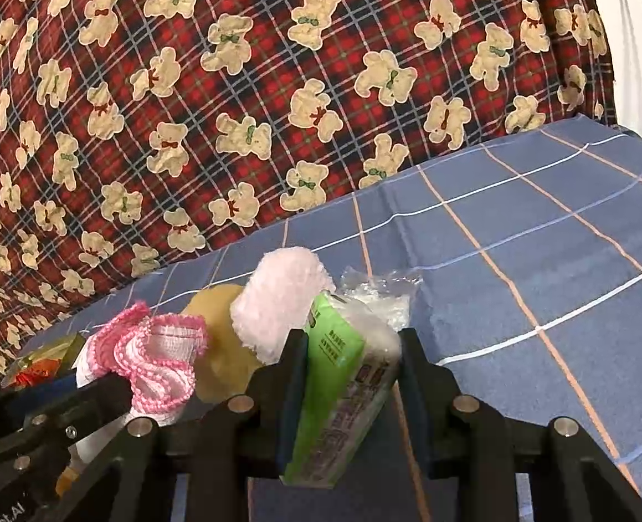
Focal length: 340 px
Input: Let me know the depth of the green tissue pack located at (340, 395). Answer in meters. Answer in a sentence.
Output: The green tissue pack located at (340, 395) appears at a camera distance of 0.100 meters.
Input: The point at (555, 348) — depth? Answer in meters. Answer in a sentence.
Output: The z-distance from the camera to the point at (555, 348) is 0.144 meters.
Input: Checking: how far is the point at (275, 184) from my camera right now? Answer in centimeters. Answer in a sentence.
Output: The estimated depth of the point at (275, 184) from the camera is 42.6 centimeters.
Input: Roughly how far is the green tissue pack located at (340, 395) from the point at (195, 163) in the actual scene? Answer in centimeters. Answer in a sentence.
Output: The straight-line distance between the green tissue pack located at (340, 395) and the point at (195, 163) is 37.5 centimeters.
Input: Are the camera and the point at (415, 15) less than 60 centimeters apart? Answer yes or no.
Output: yes
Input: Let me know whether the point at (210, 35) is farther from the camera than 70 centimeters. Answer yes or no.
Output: no
